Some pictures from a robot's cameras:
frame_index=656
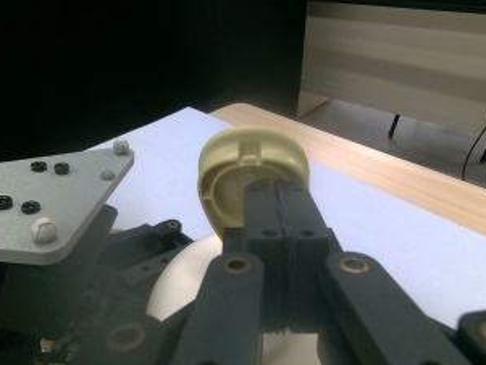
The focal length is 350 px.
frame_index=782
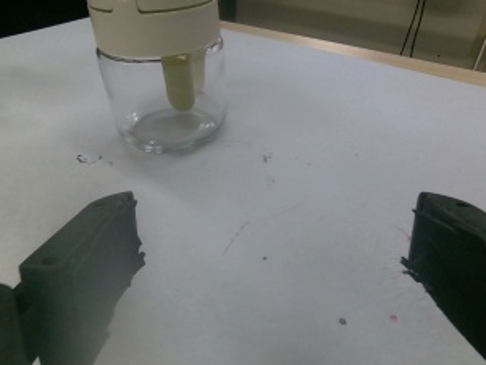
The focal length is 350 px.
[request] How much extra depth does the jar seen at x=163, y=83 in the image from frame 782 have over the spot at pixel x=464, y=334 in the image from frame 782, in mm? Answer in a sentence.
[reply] My estimate is 139 mm.
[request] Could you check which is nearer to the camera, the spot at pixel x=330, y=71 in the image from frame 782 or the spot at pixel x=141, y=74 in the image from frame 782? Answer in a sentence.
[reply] Pretty sure it's the spot at pixel x=141, y=74 in the image from frame 782.
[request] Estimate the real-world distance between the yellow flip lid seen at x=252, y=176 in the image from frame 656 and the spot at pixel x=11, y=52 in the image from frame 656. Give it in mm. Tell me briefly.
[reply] Just about 694 mm.
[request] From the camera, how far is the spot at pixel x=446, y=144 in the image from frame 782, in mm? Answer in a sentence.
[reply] The depth is 252 mm.
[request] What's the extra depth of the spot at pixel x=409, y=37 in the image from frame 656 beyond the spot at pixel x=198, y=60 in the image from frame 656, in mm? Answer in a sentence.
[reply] That's about 304 mm.
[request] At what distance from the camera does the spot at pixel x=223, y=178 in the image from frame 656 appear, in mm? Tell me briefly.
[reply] Somewhere near 106 mm.
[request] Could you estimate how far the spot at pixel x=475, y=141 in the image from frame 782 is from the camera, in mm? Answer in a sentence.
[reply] The spot at pixel x=475, y=141 in the image from frame 782 sits about 255 mm away.
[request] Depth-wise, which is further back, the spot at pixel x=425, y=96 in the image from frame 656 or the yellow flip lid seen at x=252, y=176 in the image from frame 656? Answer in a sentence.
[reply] That's the spot at pixel x=425, y=96 in the image from frame 656.
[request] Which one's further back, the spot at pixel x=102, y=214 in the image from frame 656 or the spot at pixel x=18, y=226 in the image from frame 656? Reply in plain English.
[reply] Probably the spot at pixel x=102, y=214 in the image from frame 656.
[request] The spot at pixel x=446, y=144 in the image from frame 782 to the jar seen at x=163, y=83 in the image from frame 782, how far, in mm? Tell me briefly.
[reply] Somewhere around 201 mm.
